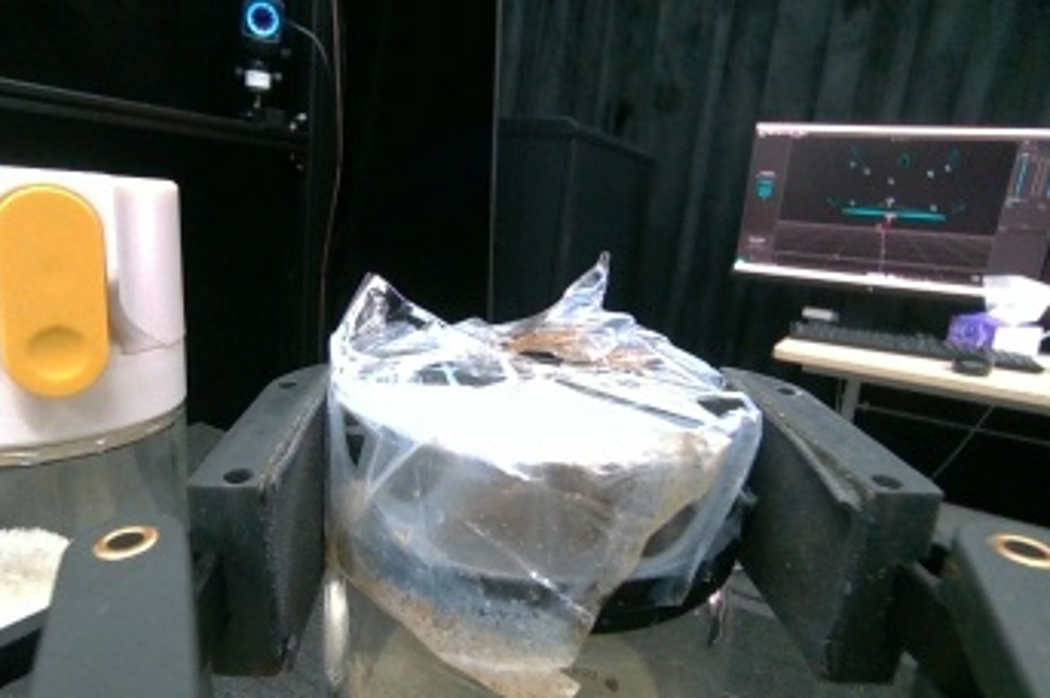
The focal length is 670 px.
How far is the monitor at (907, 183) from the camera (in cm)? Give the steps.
Actual size ~ 34.7 cm
Opposite edges: (905, 288), (909, 125)
Size in the image = sqrt((909 - 905)**2 + (288 - 125)**2) = 163 px
Distance = focal length * actual size / size in the image = 670 * 34.7 / 163 = 142.6 cm
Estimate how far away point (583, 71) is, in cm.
205.0
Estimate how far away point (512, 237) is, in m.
1.500
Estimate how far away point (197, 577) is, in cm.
6.6
